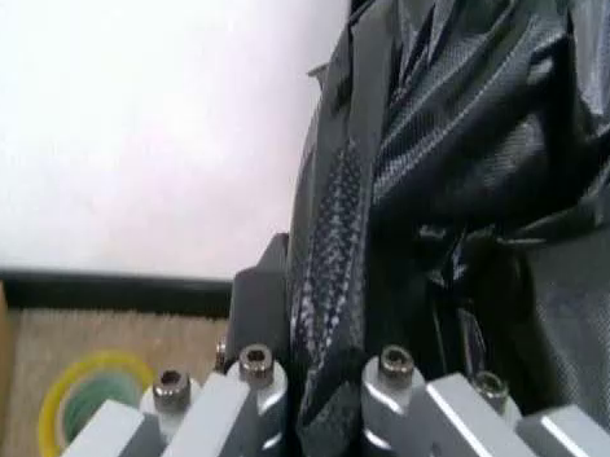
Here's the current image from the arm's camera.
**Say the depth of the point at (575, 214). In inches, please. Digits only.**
6.2

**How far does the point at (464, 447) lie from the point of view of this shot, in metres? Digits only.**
0.072

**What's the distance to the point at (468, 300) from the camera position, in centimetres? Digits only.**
16.4

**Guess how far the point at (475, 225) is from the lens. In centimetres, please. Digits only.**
16.1

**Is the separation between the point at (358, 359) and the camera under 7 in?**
Yep.

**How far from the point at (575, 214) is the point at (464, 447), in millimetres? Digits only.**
113

